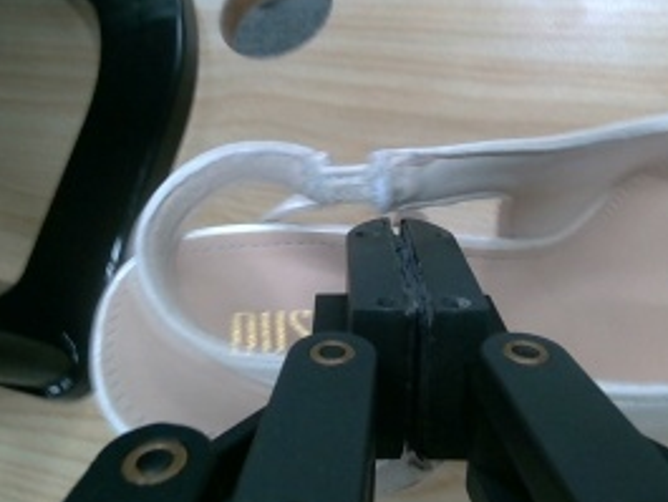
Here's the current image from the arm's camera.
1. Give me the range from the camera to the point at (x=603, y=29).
0.189 metres
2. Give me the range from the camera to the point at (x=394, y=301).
0.083 metres
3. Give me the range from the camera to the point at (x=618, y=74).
0.182 metres
